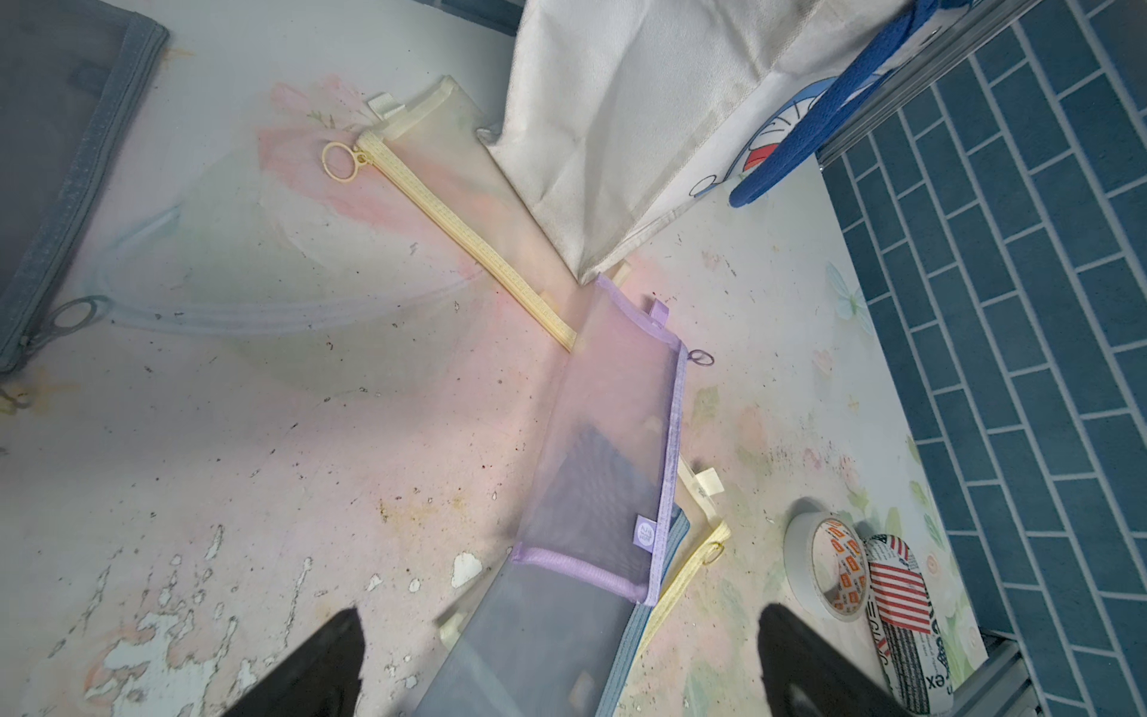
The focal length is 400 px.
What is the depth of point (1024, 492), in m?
0.528
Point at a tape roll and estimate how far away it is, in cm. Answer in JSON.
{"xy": [814, 536], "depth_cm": 41.6}
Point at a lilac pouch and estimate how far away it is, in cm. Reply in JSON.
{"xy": [599, 509], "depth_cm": 31.5}
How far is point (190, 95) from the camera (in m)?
0.263
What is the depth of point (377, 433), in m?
0.260
